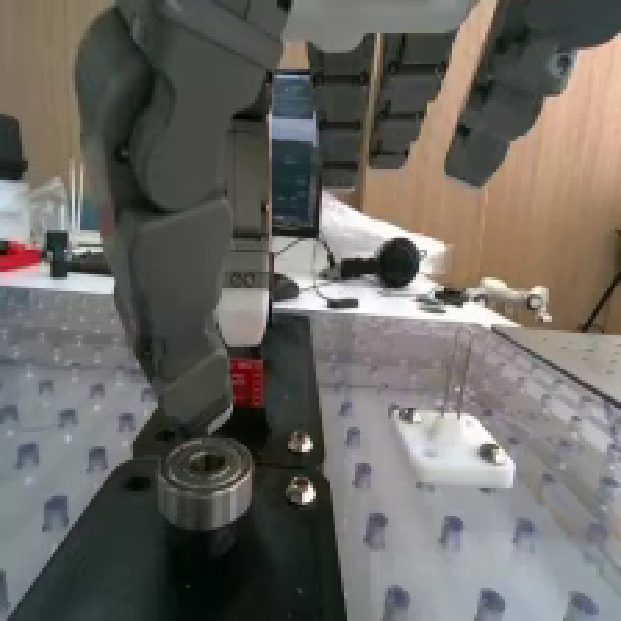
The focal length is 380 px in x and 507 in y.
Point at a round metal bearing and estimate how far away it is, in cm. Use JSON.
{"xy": [206, 483], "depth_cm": 9.0}
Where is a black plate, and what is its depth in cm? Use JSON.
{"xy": [264, 555], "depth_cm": 9.5}
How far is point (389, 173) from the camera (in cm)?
248.7
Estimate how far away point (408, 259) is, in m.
0.949
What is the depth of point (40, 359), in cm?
21.3
